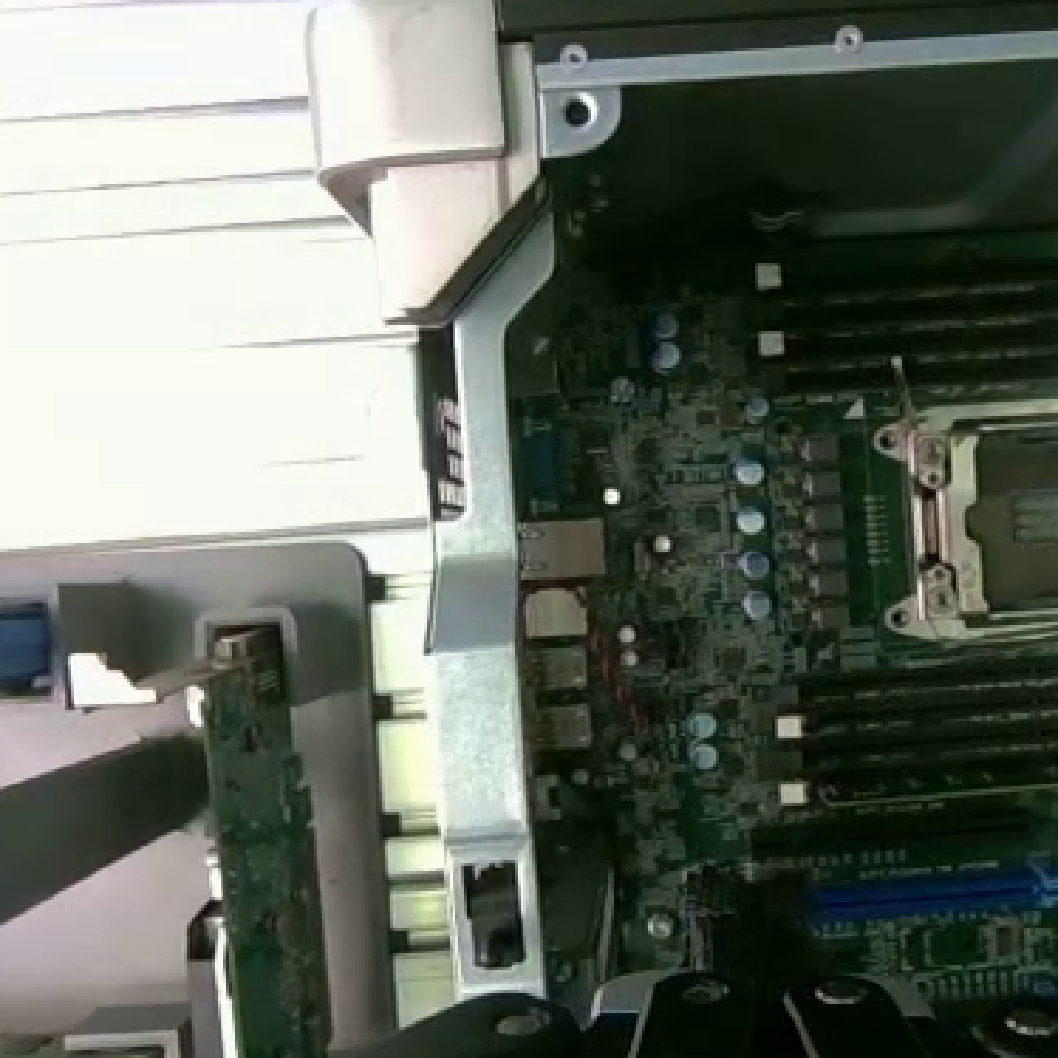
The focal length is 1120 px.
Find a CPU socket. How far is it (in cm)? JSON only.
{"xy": [1042, 504], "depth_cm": 34.9}
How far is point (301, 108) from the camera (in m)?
0.364
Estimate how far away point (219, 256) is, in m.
0.366
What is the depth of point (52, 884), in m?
0.279
